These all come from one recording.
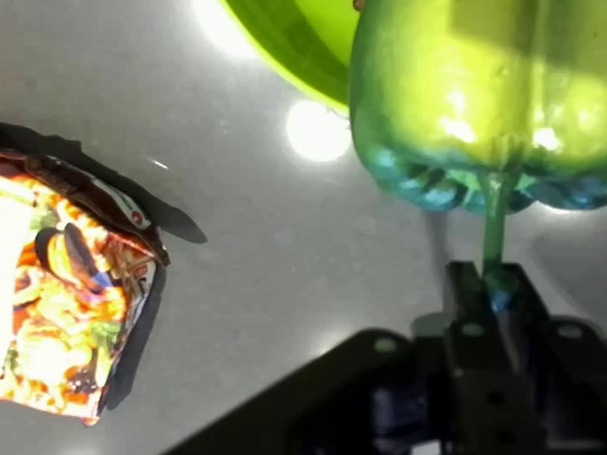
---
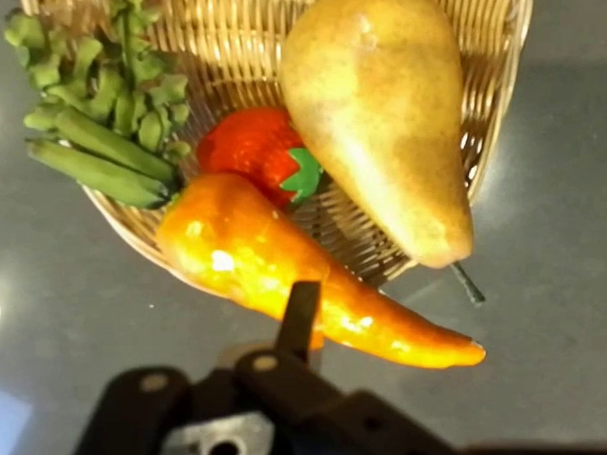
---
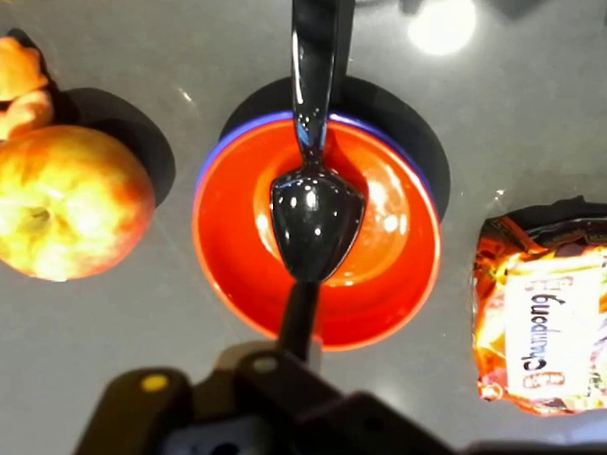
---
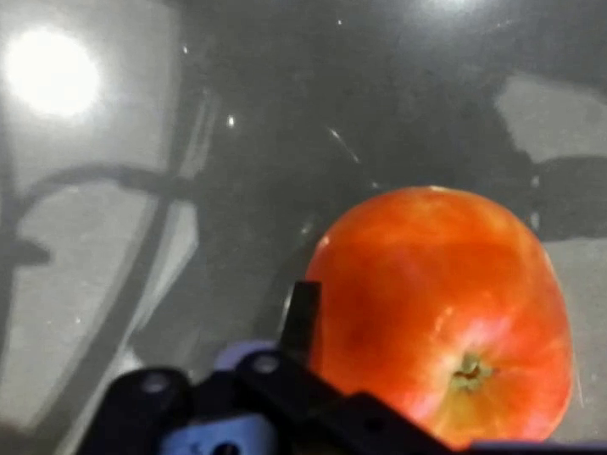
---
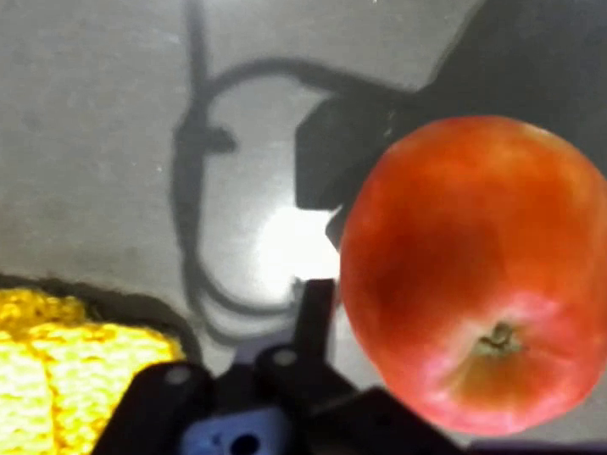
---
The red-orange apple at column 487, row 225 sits fourteen centimetres from the camera.
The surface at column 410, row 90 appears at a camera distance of twenty-two centimetres.
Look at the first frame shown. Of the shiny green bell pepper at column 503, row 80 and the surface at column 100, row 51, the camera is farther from the surface at column 100, row 51.
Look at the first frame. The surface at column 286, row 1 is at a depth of twenty-seven centimetres.
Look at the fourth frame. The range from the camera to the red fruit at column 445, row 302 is fifteen centimetres.
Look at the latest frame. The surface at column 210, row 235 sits twenty-four centimetres from the camera.
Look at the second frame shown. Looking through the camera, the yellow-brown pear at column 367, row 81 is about nineteen centimetres away.
